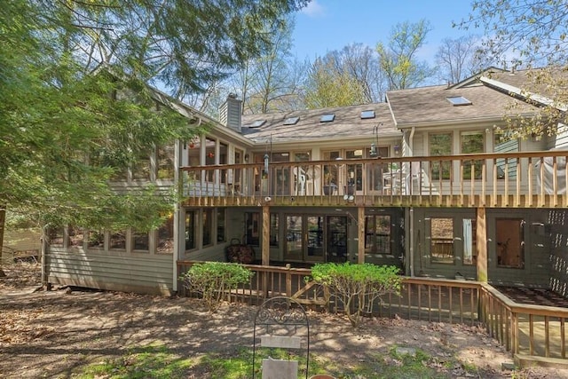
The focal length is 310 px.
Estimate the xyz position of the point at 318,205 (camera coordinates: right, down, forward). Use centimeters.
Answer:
(84, 39, 755)

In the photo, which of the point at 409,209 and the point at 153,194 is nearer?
the point at 153,194

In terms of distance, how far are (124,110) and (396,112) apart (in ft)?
25.3

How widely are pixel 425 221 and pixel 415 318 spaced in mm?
3851

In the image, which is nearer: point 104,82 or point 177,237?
point 104,82

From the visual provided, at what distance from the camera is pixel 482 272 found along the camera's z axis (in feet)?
20.3

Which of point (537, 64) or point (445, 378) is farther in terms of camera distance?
point (537, 64)

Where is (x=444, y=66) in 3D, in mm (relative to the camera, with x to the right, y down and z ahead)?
(10529, -8109, 20234)

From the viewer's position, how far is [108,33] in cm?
464

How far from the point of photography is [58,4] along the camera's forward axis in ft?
12.5

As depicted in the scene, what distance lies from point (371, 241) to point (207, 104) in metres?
13.6

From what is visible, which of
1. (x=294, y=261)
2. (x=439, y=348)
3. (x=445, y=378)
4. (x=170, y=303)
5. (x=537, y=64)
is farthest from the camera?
(x=294, y=261)

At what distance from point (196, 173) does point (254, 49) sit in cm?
467

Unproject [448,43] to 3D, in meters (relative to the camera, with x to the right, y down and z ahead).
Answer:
(10.61, -9.44, 19.84)

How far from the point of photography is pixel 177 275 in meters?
8.04

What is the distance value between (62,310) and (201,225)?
156 inches

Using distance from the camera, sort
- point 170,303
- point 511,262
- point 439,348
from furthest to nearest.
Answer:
point 511,262
point 170,303
point 439,348

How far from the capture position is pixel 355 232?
36.4 ft

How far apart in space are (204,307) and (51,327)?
2974mm

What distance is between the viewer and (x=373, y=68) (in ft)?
69.4

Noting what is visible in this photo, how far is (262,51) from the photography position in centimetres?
535

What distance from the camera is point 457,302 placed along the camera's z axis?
7.28 metres

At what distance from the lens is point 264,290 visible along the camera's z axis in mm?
7176
